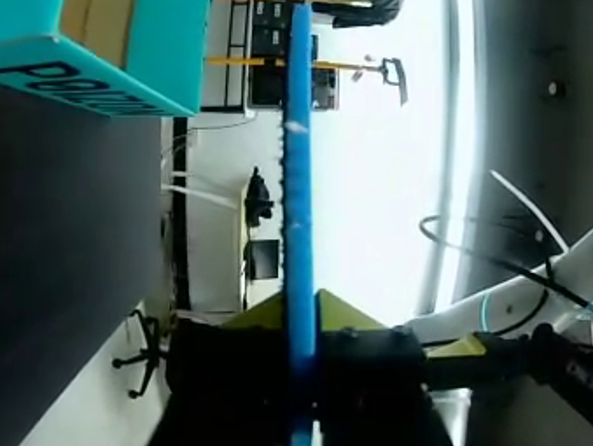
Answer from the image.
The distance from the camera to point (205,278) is 11.1 ft.
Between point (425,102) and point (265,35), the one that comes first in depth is point (265,35).
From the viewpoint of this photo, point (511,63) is 9.2 ft away.
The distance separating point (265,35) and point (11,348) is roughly 8.7 ft.
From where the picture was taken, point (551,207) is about 9.2 ft away.
